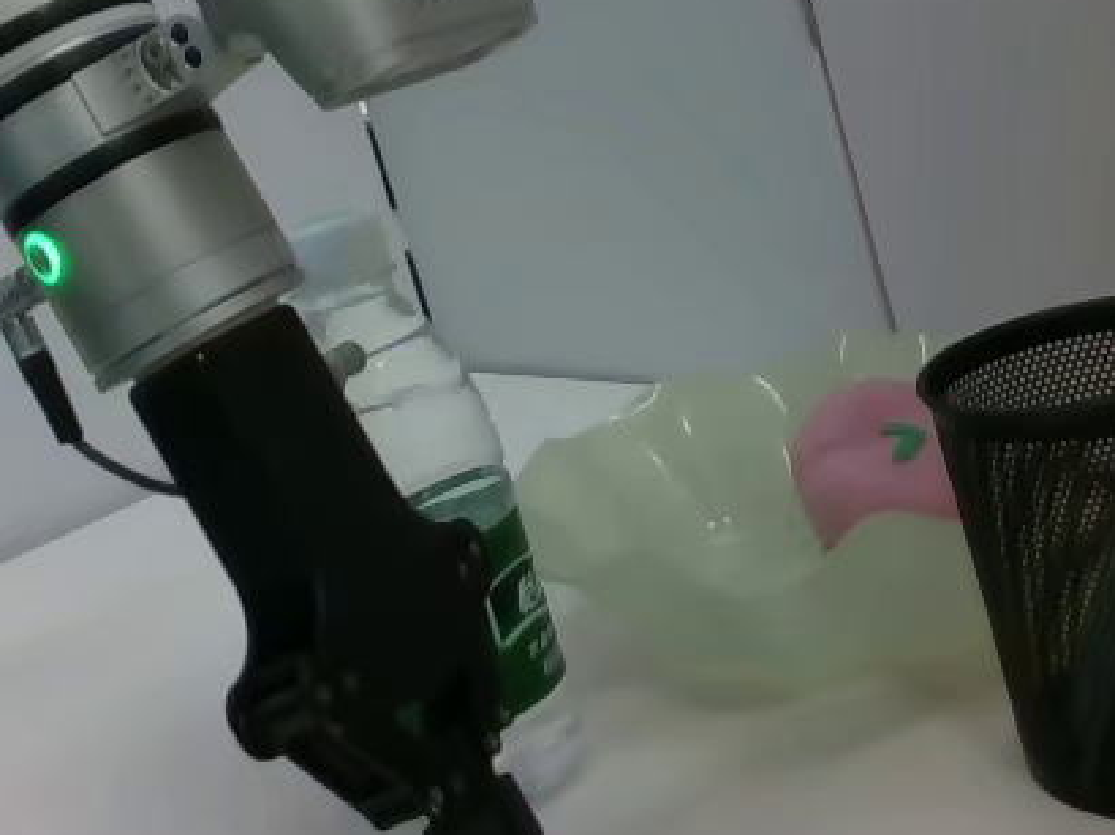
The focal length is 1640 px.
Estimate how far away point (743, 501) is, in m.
0.623
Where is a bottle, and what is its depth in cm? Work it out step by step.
Pixel: (420, 409)
Opposite edges: (327, 219), (576, 769)
Size in pixels = sqrt((576 - 327)^2 + (769 - 219)^2) = 604 px
Physical size: about 17.8 cm
Distance = focal length * physical size / size in pixels = 1640 * 17.8 / 604 = 48.3 cm
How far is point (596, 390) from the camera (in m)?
0.908
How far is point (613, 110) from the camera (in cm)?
83.6
